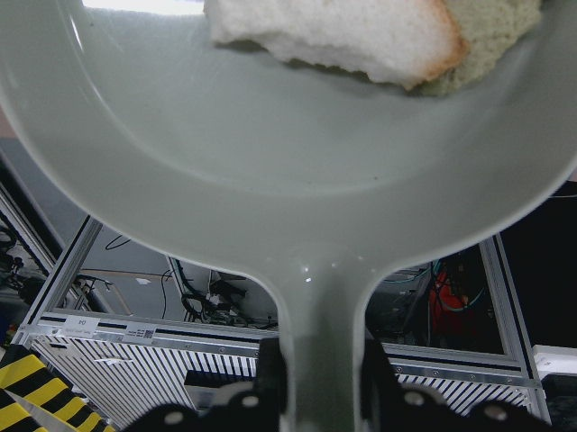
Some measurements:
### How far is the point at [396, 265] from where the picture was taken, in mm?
About 142 millimetres

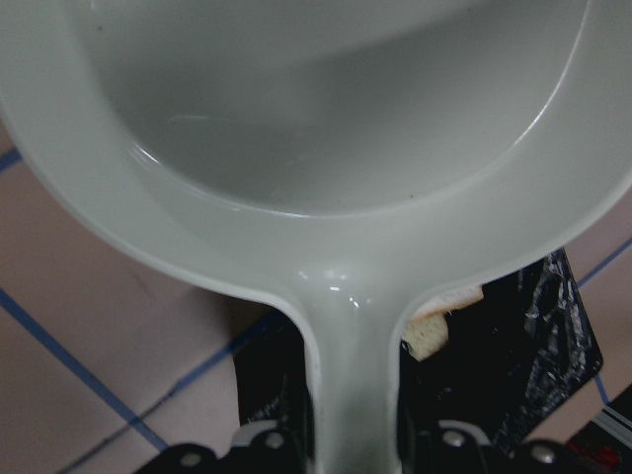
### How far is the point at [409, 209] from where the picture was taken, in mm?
About 182 millimetres

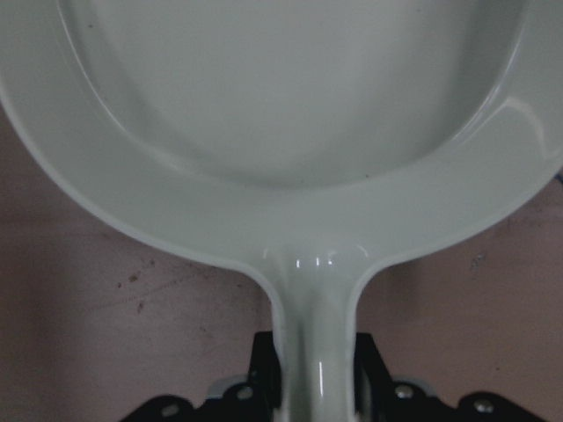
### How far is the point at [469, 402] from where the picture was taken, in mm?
About 106 millimetres

